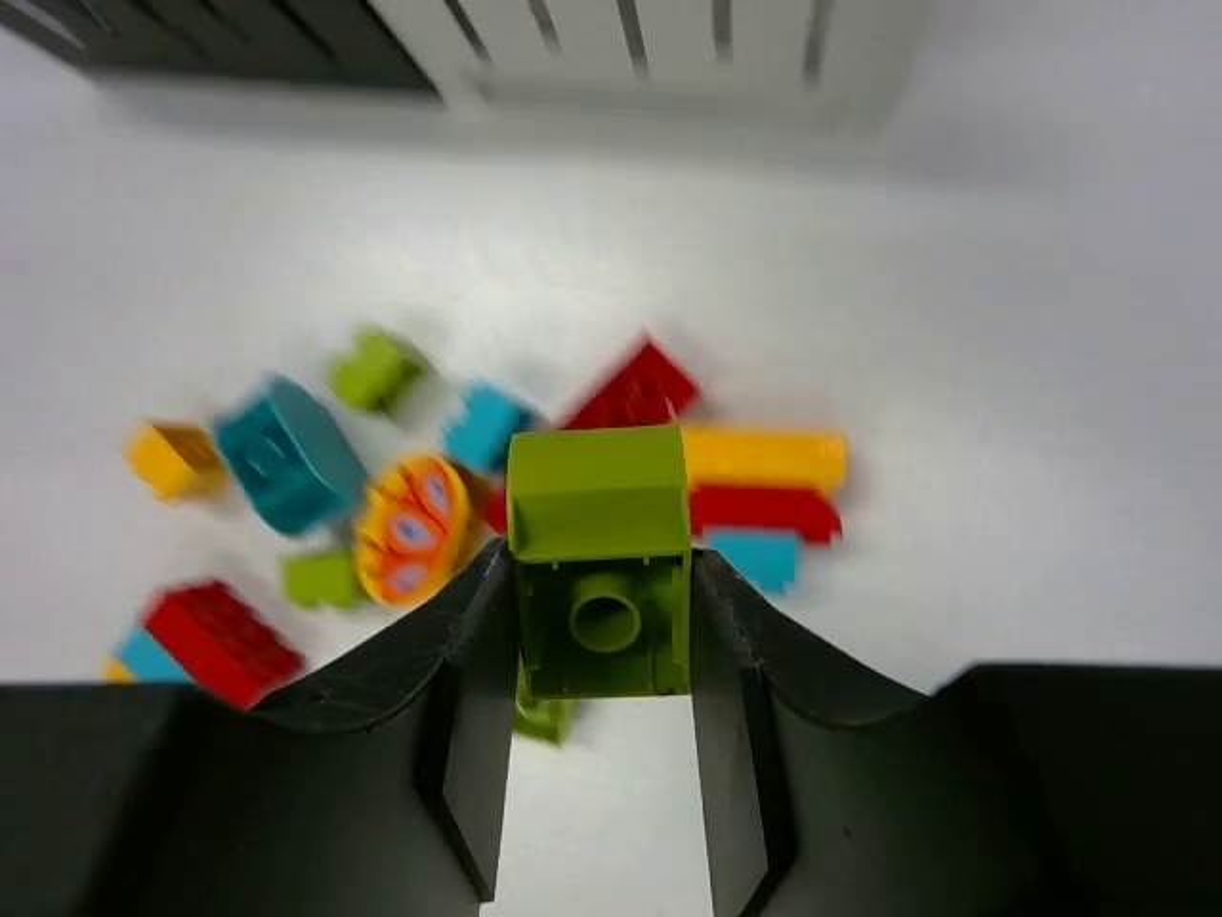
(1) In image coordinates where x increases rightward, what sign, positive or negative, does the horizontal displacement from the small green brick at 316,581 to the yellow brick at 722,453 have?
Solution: positive
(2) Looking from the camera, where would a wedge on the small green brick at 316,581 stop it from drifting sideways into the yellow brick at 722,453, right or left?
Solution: right
